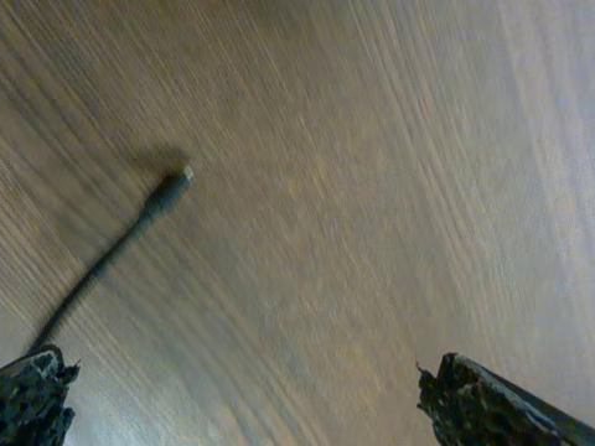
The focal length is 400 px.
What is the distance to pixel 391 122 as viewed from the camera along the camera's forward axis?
0.234 meters

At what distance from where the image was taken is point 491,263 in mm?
302

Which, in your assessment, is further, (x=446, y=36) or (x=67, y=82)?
(x=446, y=36)

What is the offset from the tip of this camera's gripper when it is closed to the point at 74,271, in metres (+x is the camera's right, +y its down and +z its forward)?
(-0.079, -0.015, 0.059)

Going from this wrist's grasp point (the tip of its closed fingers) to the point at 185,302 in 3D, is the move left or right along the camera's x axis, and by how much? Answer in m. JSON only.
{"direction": "left", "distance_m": 0.041}

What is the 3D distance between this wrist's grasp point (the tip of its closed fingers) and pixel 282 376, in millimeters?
130

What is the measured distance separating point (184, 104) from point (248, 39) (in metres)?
0.044

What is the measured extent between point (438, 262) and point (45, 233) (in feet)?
0.741

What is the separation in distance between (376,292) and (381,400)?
7.3cm

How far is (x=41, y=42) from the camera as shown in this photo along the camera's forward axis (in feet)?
0.450

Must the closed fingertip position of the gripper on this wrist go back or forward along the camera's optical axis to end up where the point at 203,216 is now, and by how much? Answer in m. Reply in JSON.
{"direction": "forward", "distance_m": 0.086}

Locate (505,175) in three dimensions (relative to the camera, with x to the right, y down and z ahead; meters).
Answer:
(0.144, -0.033, 0.297)

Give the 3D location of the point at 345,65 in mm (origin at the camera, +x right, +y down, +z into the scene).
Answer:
(24, -82, 212)

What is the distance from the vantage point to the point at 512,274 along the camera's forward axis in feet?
1.042

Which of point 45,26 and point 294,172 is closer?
point 45,26

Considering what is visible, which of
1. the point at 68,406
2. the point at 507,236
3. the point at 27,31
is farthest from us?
the point at 507,236

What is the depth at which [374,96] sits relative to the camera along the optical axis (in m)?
0.225

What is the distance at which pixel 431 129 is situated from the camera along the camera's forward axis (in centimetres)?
25.2

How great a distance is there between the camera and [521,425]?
0.069 m

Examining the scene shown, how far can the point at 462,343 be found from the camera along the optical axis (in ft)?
0.973

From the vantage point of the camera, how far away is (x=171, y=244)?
0.569 feet

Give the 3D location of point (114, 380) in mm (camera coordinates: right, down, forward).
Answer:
(-80, 69, 167)

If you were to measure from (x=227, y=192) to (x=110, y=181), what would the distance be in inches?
2.03

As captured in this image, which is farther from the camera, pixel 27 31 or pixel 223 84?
pixel 223 84

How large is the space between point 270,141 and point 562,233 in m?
0.276

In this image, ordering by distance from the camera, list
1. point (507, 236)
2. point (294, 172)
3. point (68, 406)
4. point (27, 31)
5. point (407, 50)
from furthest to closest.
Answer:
point (507, 236)
point (407, 50)
point (294, 172)
point (68, 406)
point (27, 31)
